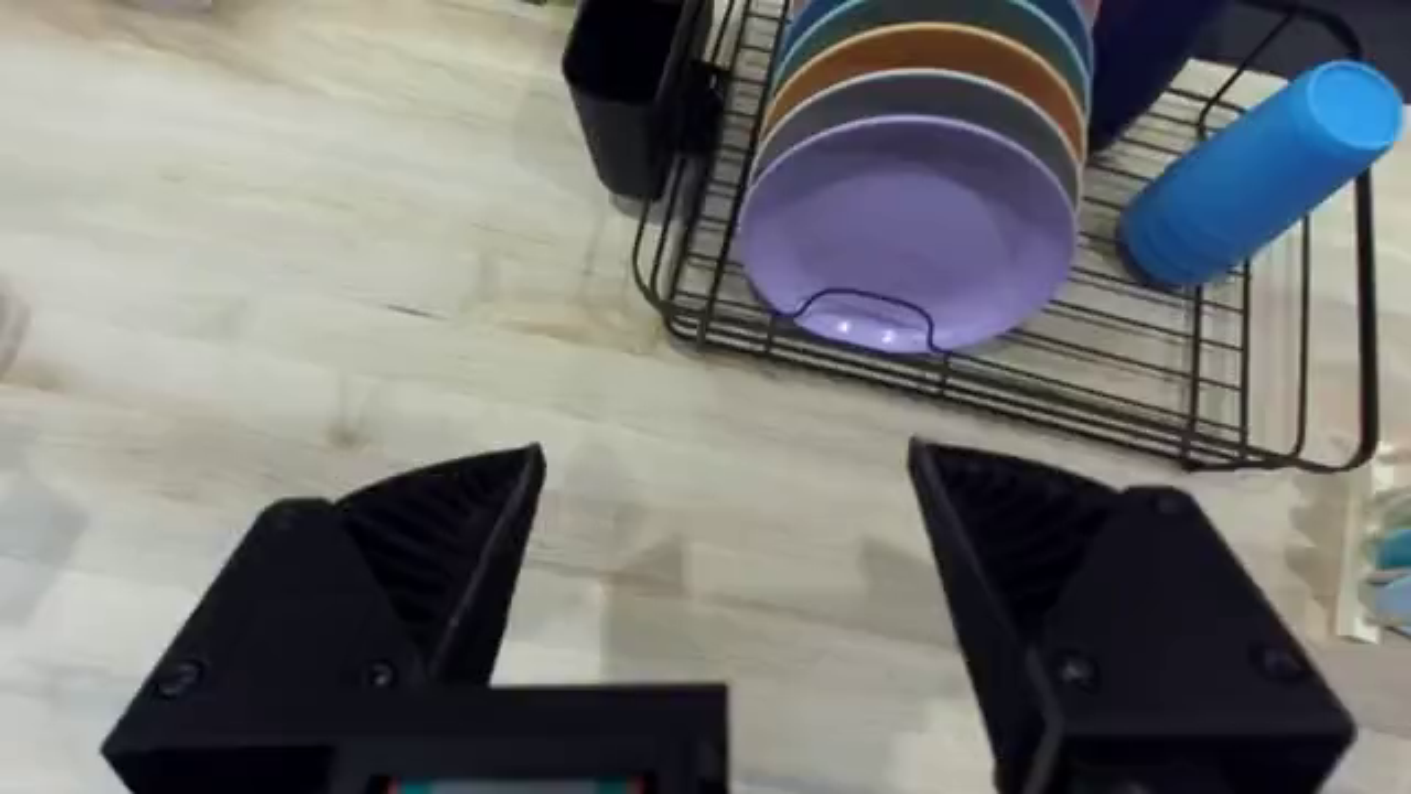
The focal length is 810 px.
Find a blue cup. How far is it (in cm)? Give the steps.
Location: (1257, 177)
Endpoints: (1225, 127), (1296, 220)
Size in the image = sqrt((1296 - 1225)^2 + (220 - 127)^2) = 117 px
Physical size ≈ 6.4 cm
Distance from the camera = focal length * physical size / size in the image = 810 * 6.4 / 117 = 44.3 cm
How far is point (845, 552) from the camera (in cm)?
47.1
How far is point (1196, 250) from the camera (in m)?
0.486
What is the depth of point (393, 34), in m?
0.550
